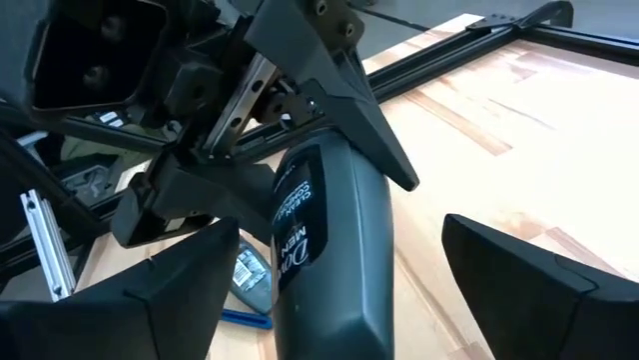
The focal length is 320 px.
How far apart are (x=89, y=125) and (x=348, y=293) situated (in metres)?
0.458

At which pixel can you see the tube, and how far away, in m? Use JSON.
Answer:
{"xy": [334, 240], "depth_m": 0.073}

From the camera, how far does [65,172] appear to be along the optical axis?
1865 mm

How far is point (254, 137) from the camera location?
0.501 m

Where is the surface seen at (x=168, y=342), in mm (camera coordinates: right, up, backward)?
(-30, -33, -65)

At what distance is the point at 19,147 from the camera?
1.296ft

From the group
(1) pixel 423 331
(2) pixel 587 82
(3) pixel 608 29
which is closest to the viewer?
(1) pixel 423 331

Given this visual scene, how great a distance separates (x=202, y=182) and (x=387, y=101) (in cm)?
41.3

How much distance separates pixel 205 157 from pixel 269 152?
34.1cm

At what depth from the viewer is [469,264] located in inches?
3.63

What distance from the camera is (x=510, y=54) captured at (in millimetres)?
480

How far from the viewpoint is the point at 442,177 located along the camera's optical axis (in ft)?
1.114

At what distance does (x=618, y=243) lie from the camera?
0.233m

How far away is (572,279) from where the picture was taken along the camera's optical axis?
0.063 metres

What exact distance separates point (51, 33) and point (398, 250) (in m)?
0.271

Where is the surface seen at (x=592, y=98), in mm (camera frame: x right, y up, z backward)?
(301, 87, -351)

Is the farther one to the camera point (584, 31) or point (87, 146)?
point (87, 146)

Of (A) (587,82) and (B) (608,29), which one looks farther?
(B) (608,29)
